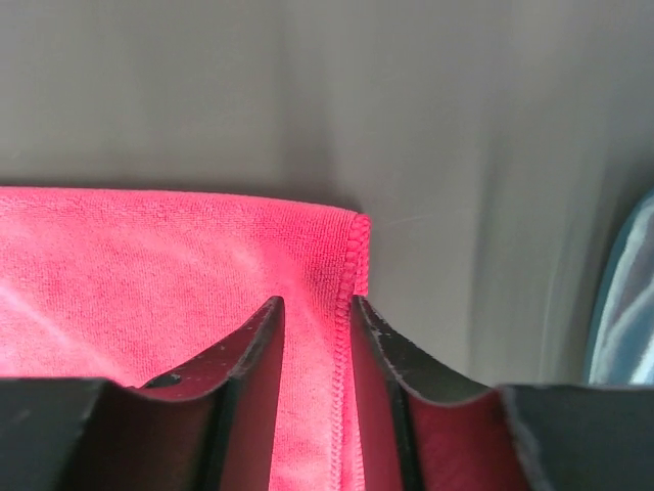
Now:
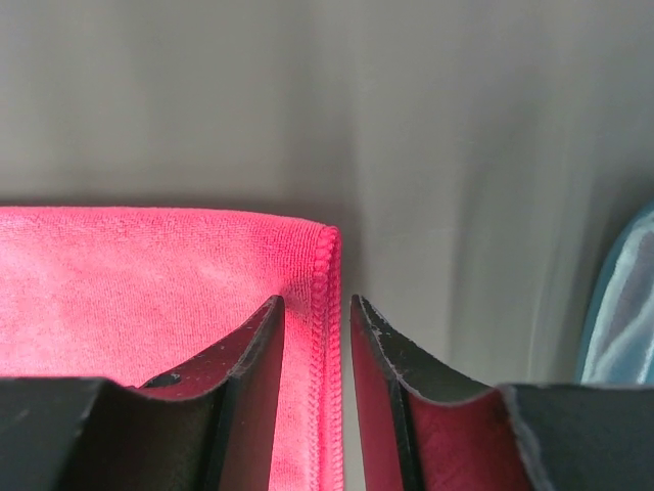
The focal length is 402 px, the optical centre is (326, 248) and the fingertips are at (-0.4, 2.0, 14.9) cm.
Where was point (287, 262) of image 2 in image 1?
[320, 251]
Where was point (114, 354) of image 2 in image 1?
[147, 334]
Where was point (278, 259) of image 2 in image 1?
[311, 248]
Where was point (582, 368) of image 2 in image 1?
[595, 339]
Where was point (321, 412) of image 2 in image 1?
[346, 395]
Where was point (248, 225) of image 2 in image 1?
[284, 215]
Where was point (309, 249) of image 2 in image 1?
[341, 240]
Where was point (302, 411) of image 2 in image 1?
[325, 394]
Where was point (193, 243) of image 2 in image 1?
[230, 230]
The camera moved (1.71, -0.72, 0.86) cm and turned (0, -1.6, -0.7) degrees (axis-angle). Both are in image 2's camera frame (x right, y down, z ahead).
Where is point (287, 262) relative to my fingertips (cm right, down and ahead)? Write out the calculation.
In image 1: (320, 251)
Lens distortion: small
With the camera's turn undone = (320, 251) rotated by (0, 1.6, 0.7) degrees = (331, 251)
Shift in x = 331 - 287 = 44 px
Pixels from centre = 331 - 326 = 5 px
Depth = (focal length * move right - pixels from centre * move ahead) / shift = (402 * 1.71 - 5 * 0.86) / 44 = (687.42 - 4.3) / 44 = 683.12 / 44 = 15.5 cm
Right of the camera = (x - centre x) * depth / focal length = (287 - 326) * 15.5 / 402 = -1.5 cm
Down from the camera = (y - centre y) * depth / focal length = (262 - 248) * 15.5 / 402 = 0.5 cm
From the fingertips = (right, down, depth) - fingertips = (-1.5, 0.5, 15.5) - (-0.4, 2.0, 14.9) = (-1.1, -1.5, 0.6) cm
Would the fingertips close on that exact spot? no
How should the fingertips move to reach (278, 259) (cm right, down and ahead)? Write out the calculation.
In image 1: (311, 248)
Lens distortion: small
With the camera's turn undone = (311, 248) rotated by (0, 1.6, 0.7) degrees = (322, 248)
Shift in x = 322 - 278 = 44 px
Pixels from centre = 322 - 326 = -4 px
Depth = (focal length * move right - pixels from centre * move ahead) / shift = (402 * 1.71 - (-4) * 0.86) / 44 = (687.42 - (-3.44)) / 44 = 690.86 / 44 = 15.7 cm
Right of the camera = (x - centre x) * depth / focal length = (278 - 326) * 15.7 / 402 = -1.9 cm
Down from the camera = (y - centre y) * depth / focal length = (259 - 248) * 15.7 / 402 = 0.4 cm
From the fingertips = (right, down, depth) - fingertips = (-1.9, 0.4, 15.7) - (-0.4, 2.0, 14.9) = (-1.5, -1.6, 0.8) cm
Would the fingertips close on that exact spot? no
